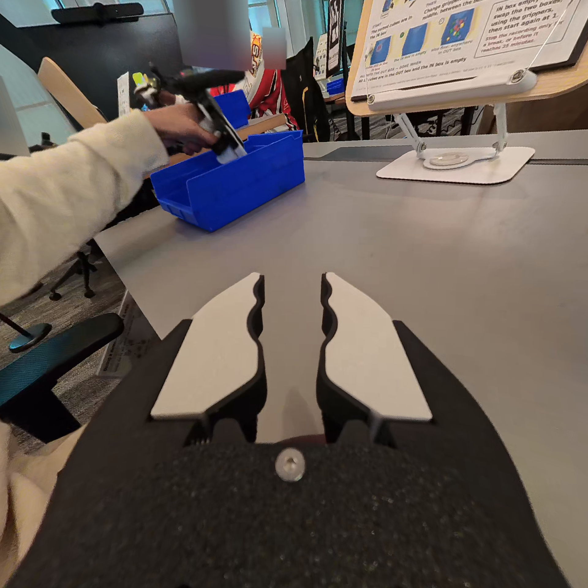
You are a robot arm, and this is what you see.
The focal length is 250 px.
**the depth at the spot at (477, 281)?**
0.242 meters

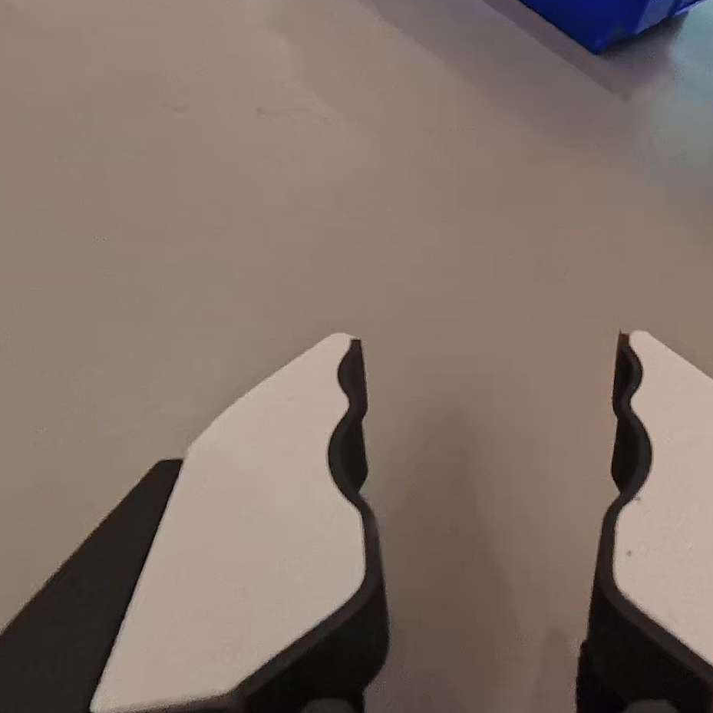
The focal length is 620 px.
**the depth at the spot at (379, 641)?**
0.077 meters

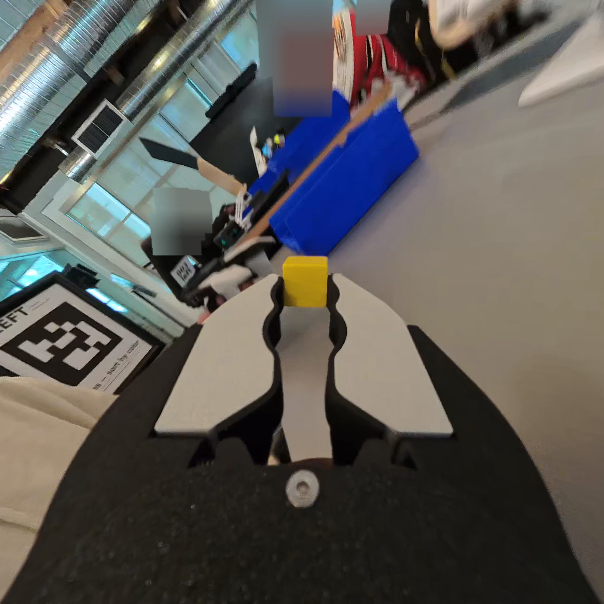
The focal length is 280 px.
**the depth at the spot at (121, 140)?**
3.939 meters

